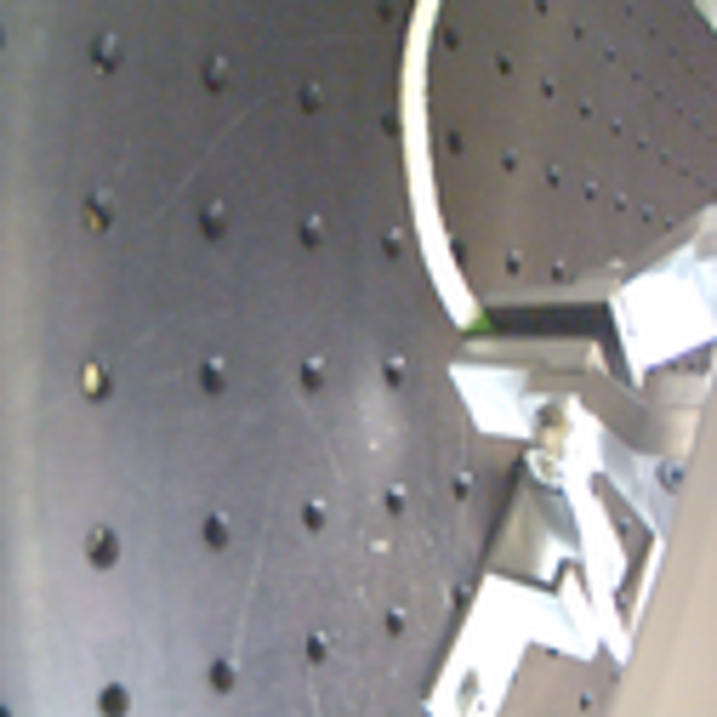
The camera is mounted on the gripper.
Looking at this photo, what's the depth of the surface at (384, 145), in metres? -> 0.147
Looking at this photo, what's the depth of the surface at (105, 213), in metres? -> 0.106
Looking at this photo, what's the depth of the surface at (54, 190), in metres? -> 0.099
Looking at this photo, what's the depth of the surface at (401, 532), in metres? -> 0.148
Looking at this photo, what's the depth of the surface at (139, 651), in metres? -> 0.107
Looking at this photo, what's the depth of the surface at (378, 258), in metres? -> 0.145
